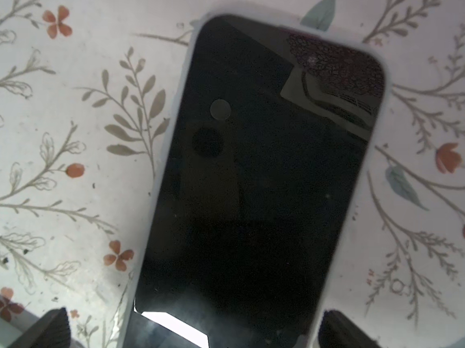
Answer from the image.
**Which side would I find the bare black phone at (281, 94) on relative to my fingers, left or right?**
right

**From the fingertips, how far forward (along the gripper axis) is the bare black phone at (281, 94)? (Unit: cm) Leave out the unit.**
4.1

